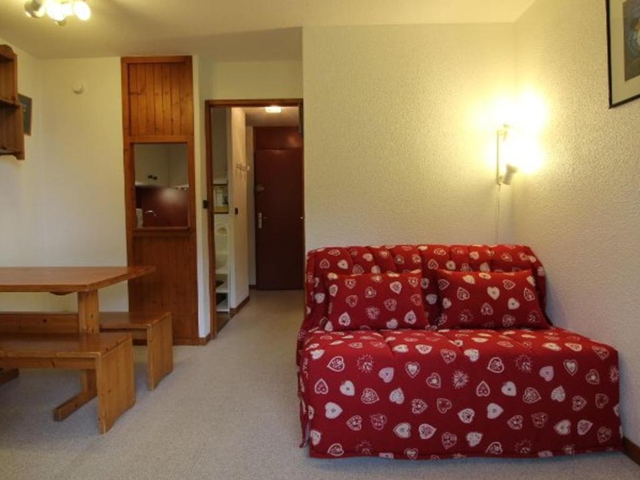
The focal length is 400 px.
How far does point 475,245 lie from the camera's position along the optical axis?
8.38 ft

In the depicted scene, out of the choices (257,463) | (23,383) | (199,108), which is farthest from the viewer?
(199,108)

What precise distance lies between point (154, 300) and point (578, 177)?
10.0 ft

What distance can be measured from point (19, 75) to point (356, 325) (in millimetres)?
3106

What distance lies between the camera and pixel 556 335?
1908 mm

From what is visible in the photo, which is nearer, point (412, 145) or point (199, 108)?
point (412, 145)

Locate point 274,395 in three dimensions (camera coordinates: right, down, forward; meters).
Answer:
(-0.26, 0.91, 2.34)

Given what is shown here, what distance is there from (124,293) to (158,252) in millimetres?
467

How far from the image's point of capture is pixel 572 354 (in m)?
1.68

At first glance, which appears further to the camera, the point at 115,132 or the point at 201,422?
the point at 115,132

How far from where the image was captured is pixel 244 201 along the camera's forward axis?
506 centimetres

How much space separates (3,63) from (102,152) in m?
0.84

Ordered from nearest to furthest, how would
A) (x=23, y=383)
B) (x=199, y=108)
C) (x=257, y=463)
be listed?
(x=257, y=463)
(x=23, y=383)
(x=199, y=108)

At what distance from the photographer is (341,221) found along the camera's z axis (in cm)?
272

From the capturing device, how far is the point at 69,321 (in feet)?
7.42

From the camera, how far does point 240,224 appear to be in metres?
4.80

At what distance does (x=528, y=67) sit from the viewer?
248cm

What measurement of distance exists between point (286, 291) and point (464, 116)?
3587 mm

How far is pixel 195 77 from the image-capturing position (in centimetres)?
317

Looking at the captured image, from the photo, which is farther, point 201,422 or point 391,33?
point 391,33

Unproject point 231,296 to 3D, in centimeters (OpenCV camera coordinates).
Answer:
(-94, 60, 429)

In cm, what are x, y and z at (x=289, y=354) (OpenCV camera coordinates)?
(-23, 87, 305)

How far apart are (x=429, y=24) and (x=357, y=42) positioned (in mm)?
483
